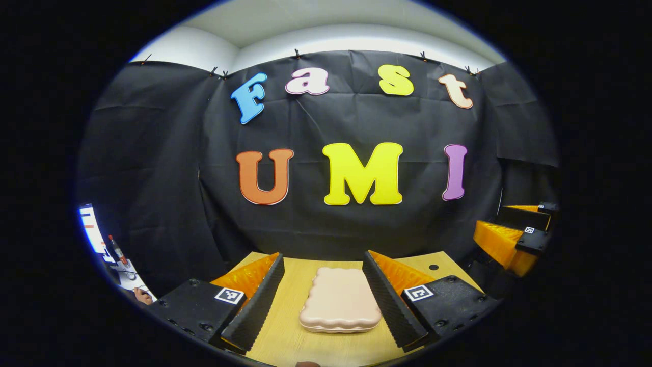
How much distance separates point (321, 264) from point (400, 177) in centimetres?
56.9

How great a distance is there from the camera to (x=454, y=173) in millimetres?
572

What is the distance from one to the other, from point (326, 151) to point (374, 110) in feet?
0.983

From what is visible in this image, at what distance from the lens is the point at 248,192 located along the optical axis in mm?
730

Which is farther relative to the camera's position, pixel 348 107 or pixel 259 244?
pixel 259 244

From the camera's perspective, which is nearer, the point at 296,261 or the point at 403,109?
the point at 403,109

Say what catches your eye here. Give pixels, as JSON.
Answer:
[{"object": "wooden counter", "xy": [300, 347]}, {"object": "small pale-pink suitcase", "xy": [339, 302]}]

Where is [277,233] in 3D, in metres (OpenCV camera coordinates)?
(-0.230, 0.262, 0.727)

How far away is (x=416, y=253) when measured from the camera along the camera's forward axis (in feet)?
2.151

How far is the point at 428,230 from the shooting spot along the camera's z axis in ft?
2.072

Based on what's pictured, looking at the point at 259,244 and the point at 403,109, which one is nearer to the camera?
the point at 403,109

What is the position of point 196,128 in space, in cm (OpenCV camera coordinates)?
(-75.6, -37.7, 66.3)

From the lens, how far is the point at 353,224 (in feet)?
2.194

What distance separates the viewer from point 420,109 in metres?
0.578

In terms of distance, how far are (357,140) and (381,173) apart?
0.593 ft

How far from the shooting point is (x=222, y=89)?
0.691m

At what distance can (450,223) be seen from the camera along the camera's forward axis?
60.7cm
